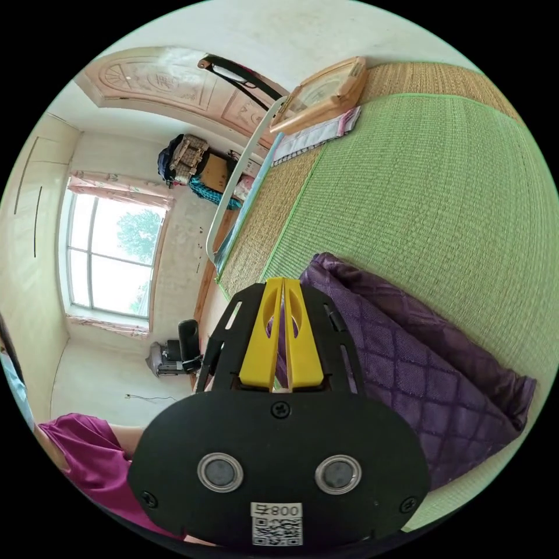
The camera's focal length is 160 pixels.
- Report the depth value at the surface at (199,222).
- The surface at (199,222) sits about 151.3 in away.
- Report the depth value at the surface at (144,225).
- The surface at (144,225) sits about 125.9 in away.
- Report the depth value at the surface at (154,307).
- The surface at (154,307) sits about 161.6 in away.
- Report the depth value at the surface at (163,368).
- The surface at (163,368) sits about 155.0 in away.
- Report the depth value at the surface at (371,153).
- The surface at (371,153) sits about 14.9 in away.
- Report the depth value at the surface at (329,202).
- The surface at (329,202) sits about 19.6 in away.
